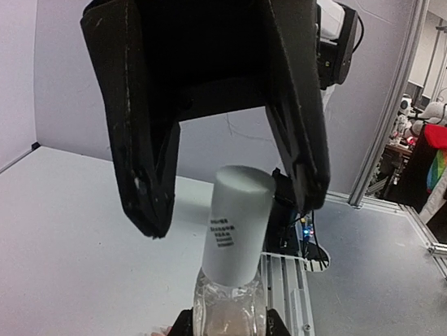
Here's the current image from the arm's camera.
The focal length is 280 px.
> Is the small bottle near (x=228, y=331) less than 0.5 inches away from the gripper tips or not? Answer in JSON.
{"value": false}
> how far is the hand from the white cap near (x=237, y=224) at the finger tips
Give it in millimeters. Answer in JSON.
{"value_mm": 48}
